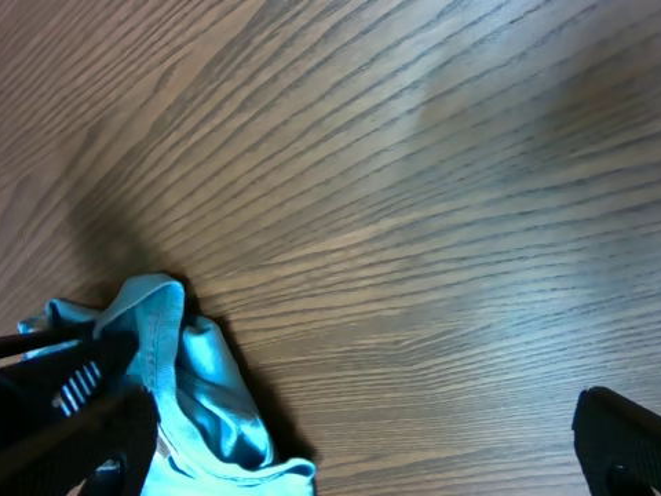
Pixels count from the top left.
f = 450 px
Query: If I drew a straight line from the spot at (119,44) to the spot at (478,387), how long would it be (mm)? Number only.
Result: 279
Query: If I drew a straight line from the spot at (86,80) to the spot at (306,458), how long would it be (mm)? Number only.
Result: 304
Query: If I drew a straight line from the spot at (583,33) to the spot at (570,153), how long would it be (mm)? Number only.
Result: 46
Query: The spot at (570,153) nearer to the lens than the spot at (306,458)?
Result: Yes.
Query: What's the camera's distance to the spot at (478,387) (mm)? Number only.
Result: 255
